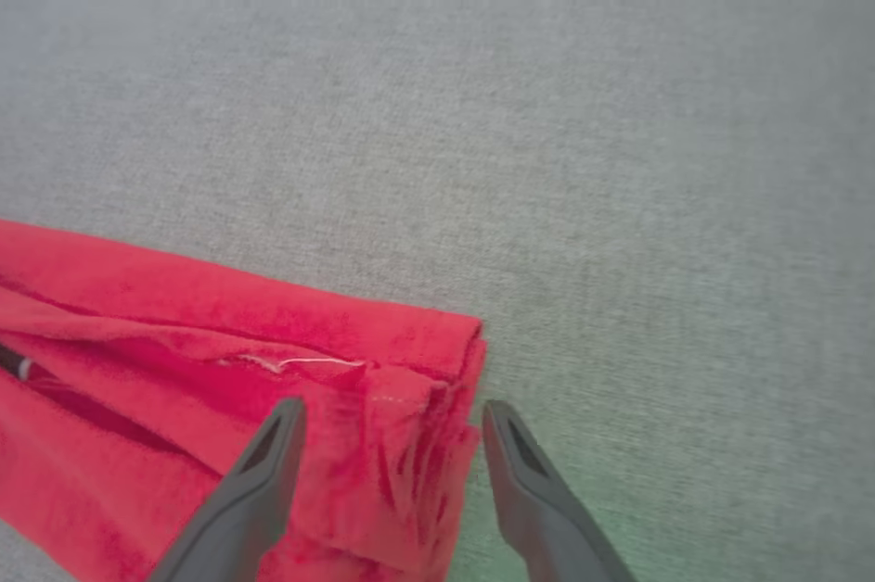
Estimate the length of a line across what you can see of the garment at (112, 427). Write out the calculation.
True size ≈ 10.6 cm
Endpoints: (80, 581), (151, 249)
Size in pixels = √((151 - 80)² + (581 - 249)²) = 340 px
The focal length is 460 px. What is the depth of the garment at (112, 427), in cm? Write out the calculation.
Depth = focal length · true size / size in pixels = 460 · 10.6 / 340 = 14.3 cm
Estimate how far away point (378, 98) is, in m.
0.191
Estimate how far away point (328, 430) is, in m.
0.130
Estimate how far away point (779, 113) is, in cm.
16.9
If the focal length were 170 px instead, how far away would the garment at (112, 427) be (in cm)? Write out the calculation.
Depth = focal length · true size / size in pixels = 170 · 10.6 / 340 = 5.3 cm
